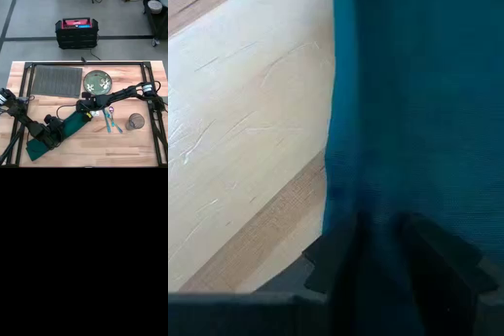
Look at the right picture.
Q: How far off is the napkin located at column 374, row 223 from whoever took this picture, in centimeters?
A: Roughly 10.8 cm from the viewpoint.
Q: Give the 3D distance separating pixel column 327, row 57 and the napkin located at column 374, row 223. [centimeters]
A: They're about 7.9 cm apart.
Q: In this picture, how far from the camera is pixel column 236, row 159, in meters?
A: Pixel column 236, row 159 sits about 0.122 m away.
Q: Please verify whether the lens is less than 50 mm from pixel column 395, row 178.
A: No.
